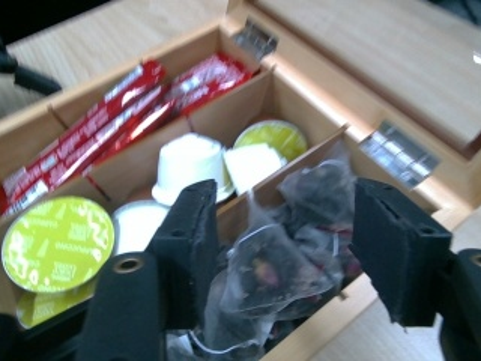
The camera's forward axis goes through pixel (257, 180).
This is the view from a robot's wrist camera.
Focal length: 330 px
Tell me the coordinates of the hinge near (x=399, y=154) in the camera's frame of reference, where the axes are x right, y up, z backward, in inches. (3.1, 0.6, -7.1)
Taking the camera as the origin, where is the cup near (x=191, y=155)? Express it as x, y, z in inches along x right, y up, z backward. (-1.5, 0.6, -7.5)
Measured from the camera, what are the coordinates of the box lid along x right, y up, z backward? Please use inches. (7.2, 2.8, -11.6)
